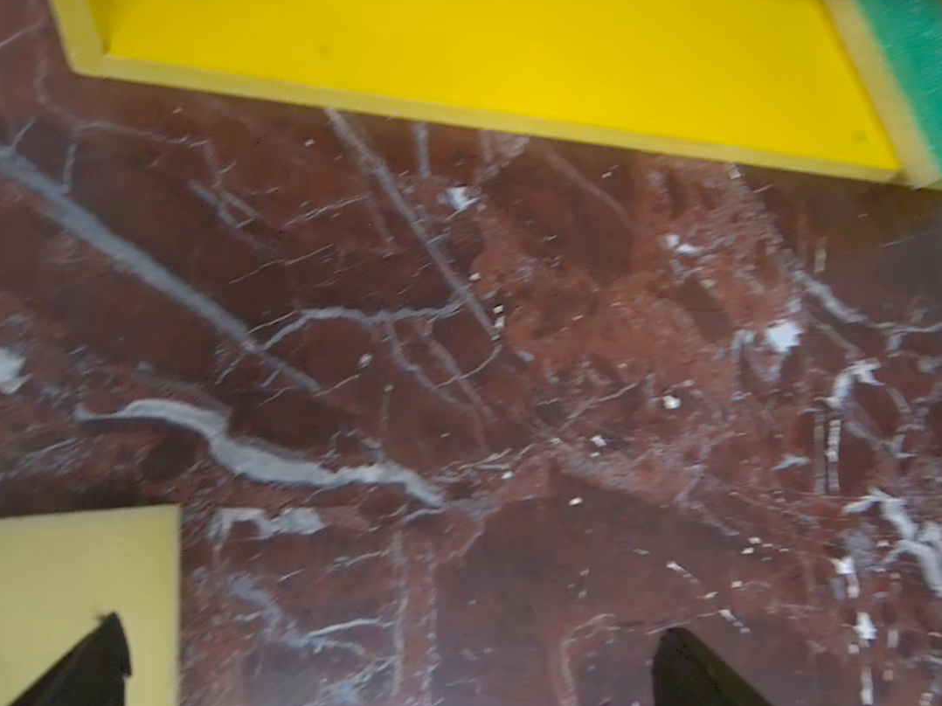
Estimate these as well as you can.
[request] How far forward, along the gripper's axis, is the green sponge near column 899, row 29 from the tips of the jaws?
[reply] About 28.6 centimetres
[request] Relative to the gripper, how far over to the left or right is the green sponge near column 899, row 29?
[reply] 28.1 centimetres to the right
